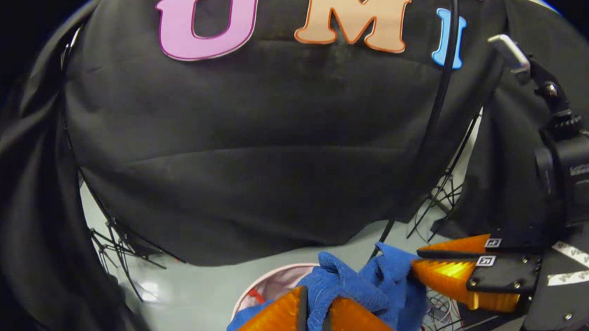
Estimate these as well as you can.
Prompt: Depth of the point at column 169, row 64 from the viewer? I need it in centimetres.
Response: Maybe 46 centimetres.

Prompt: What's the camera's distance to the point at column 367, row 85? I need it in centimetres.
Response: That's 59 centimetres.

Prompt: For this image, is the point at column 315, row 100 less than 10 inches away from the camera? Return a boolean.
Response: false

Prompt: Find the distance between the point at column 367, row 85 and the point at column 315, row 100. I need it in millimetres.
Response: 163 millimetres or so.

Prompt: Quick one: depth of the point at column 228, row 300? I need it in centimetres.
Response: Roughly 85 centimetres.

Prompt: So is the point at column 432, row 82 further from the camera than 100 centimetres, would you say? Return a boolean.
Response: false

